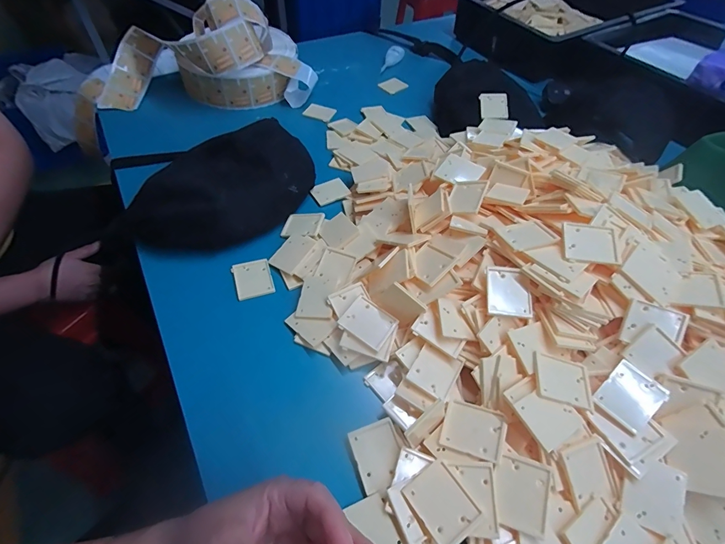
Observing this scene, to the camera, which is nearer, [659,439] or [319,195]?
[659,439]

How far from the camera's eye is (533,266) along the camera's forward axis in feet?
1.165

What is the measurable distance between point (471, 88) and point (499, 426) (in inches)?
23.10

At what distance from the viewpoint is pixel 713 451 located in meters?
0.292

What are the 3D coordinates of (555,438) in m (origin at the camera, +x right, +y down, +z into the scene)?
(0.154, 0.133, 0.293)

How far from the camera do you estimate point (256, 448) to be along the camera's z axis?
1.081 feet

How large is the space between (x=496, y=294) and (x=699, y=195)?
313mm

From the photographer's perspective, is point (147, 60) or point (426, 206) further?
point (147, 60)

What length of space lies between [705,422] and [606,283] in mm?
132

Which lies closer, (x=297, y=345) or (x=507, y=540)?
(x=507, y=540)

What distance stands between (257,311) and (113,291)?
0.455m

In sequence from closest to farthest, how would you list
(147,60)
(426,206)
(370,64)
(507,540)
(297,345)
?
(507,540)
(297,345)
(426,206)
(147,60)
(370,64)

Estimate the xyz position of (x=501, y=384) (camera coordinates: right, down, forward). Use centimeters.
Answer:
(12.2, 9.8, 32.2)

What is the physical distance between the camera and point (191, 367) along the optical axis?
0.363 metres

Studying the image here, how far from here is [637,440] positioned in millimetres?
302

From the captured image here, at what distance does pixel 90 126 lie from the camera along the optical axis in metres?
0.672

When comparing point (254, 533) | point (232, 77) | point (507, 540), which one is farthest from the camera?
point (232, 77)

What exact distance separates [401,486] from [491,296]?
0.184 meters

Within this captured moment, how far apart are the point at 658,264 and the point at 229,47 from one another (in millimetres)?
639

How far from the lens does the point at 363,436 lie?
12.80 inches

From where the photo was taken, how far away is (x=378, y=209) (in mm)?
465

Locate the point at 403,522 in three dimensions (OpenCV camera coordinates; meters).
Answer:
(0.031, 0.190, 0.279)

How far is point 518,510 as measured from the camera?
0.912 ft
